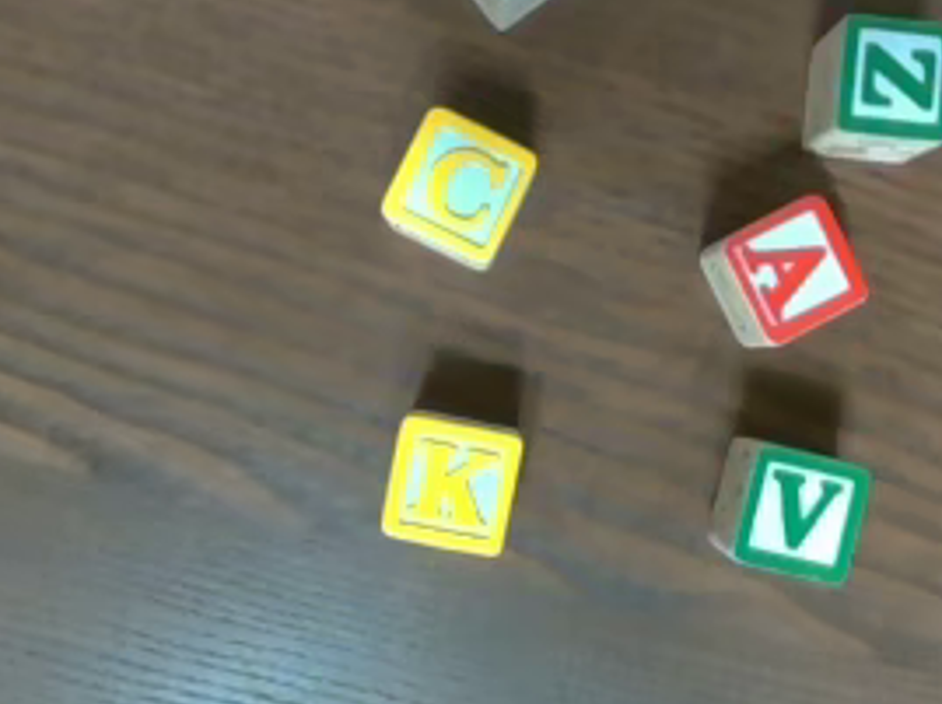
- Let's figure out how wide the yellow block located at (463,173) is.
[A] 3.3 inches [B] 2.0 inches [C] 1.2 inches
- C
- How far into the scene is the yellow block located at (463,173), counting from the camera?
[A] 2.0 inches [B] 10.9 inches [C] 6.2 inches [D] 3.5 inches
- B
